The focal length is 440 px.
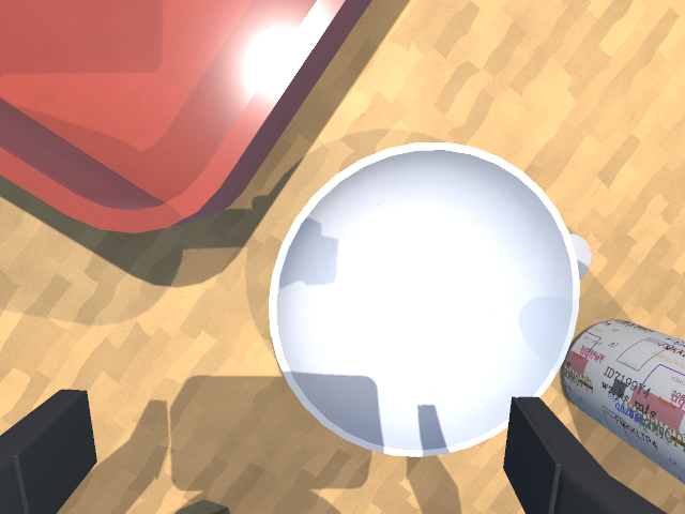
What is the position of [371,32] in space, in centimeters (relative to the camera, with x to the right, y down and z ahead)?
(1.3, -10.0, 19.4)

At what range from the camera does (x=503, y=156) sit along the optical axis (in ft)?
0.688

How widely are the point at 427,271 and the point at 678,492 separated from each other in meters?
0.201

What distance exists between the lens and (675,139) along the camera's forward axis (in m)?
0.220

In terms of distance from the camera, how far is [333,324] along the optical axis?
0.665ft

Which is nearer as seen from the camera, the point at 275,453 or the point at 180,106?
the point at 180,106

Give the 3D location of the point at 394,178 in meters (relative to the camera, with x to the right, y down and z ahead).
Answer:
(0.022, -0.033, 0.186)

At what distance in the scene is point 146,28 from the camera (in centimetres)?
17.9

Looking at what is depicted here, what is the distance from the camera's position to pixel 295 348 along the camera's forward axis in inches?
7.27

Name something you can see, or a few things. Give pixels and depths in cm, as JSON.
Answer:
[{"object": "bowl", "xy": [423, 299], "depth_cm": 21.0}]

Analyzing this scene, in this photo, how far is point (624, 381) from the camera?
0.614 ft

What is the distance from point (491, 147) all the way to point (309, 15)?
0.391 feet

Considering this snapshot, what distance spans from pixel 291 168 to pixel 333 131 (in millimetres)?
25

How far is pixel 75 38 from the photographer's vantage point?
17.7cm

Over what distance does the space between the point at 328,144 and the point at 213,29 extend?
6.6cm

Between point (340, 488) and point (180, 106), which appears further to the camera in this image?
point (340, 488)

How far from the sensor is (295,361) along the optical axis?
18.2 centimetres
